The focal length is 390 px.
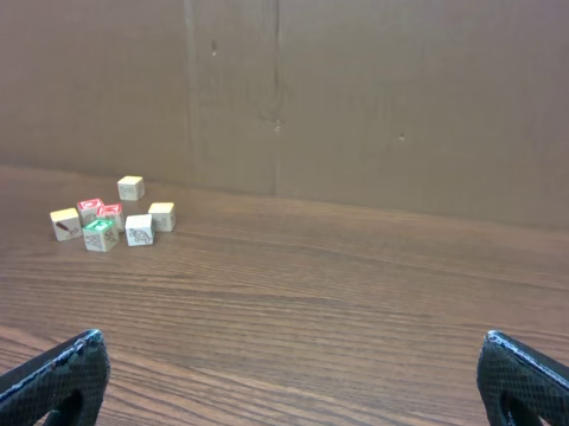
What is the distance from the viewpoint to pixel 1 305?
15.27 inches

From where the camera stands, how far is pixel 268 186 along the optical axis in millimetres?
657

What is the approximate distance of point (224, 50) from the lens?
581mm

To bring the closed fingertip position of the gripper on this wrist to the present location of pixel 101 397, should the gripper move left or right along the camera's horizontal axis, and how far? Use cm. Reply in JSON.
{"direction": "left", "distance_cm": 4.6}

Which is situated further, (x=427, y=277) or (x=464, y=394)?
(x=427, y=277)

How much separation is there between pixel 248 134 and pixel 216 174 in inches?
3.82

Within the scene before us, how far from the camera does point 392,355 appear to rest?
338mm

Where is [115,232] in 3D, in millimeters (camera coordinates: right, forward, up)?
(-217, 496, -25)

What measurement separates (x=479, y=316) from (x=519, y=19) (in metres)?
0.371

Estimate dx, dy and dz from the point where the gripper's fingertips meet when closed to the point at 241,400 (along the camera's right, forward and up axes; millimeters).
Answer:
(-34, 199, -109)

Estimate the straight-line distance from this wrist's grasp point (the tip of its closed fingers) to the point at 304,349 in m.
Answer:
0.264

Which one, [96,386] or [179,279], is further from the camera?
[179,279]

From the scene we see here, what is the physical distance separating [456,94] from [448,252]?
0.721 ft

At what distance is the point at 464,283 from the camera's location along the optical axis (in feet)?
1.439

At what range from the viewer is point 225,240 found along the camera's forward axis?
1.690 feet

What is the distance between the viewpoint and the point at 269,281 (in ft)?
1.429

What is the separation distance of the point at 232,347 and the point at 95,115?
0.542m

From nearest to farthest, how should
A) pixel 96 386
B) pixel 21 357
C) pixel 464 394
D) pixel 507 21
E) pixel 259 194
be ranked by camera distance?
1. pixel 96 386
2. pixel 464 394
3. pixel 21 357
4. pixel 507 21
5. pixel 259 194

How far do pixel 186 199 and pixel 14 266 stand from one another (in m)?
0.256

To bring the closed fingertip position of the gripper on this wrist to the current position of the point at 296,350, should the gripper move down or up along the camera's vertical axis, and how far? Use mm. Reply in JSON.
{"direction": "down", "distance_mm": 88}

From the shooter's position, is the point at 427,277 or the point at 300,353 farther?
the point at 427,277

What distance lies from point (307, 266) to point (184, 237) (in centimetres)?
17.7

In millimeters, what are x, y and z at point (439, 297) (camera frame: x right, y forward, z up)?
(168, 413, -92)

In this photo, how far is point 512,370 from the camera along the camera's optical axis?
0.080 m

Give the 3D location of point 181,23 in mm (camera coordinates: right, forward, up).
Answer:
(-155, 581, 289)

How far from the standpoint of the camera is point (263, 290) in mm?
419

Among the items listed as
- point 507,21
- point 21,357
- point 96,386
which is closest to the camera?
point 96,386
